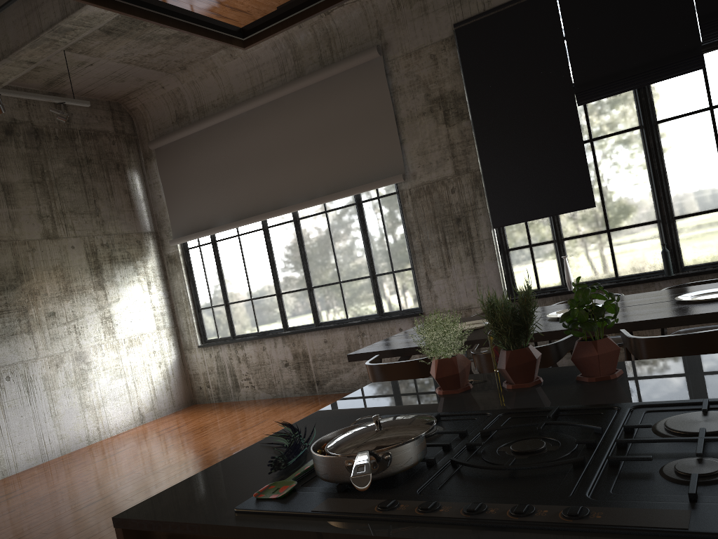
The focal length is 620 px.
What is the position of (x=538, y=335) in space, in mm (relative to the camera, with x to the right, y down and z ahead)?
(1335, 344, 4631)

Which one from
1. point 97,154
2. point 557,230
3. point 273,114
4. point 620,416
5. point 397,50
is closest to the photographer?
point 620,416

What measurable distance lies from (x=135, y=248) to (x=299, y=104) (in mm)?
3720

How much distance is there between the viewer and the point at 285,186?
911 centimetres

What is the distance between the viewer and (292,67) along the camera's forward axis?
8815 mm

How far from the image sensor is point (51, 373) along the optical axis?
8.70 m

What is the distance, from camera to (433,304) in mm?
8158

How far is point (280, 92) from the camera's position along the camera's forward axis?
28.8ft

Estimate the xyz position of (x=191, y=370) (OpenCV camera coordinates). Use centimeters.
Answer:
(-287, 138, 1068)

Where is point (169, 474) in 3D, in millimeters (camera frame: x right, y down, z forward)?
(-1998, 1949, 6547)

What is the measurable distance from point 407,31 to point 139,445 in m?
6.43

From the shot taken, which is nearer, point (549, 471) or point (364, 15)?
point (549, 471)

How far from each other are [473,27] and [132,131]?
6.08 metres

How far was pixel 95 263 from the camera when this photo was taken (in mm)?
9553

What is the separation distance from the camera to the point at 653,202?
22.1 ft

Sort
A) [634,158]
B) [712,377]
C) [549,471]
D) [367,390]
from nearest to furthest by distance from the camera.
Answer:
[549,471]
[712,377]
[367,390]
[634,158]

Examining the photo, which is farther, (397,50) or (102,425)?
(102,425)

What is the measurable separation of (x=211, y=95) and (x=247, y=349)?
4.02 meters

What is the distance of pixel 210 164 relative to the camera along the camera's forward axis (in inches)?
386

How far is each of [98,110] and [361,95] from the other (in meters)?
4.60

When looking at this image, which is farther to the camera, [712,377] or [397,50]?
[397,50]

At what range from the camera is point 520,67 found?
7.21 meters

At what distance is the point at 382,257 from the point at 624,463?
24.4 ft
